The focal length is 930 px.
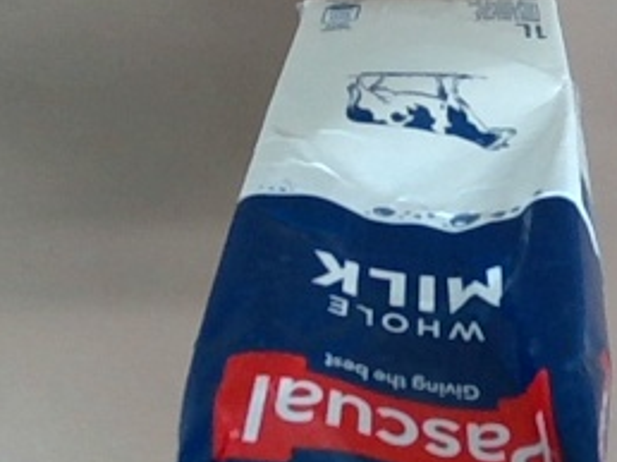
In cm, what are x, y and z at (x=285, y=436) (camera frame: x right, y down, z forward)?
(-0.3, 3.0, 13.7)

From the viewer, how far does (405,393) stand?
0.471 ft

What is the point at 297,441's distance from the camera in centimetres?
13.6

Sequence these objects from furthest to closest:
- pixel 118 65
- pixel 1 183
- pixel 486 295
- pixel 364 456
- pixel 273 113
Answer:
pixel 1 183, pixel 118 65, pixel 273 113, pixel 486 295, pixel 364 456

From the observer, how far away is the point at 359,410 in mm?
141

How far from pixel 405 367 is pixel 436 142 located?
0.068m

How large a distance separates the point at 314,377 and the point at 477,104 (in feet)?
0.302

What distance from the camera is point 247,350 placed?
152mm

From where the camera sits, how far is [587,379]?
0.143 m

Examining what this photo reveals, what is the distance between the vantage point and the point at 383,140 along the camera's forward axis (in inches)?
7.96

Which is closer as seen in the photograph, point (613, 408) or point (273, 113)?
point (273, 113)

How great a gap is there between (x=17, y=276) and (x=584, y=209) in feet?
1.321

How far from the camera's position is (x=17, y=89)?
1.542 feet

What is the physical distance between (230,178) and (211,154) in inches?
0.61

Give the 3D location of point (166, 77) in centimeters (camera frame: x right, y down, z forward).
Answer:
(-6.6, -7.3, 45.7)

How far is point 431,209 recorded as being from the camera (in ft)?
0.598

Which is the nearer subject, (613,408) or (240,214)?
(240,214)

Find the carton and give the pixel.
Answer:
[410,365]
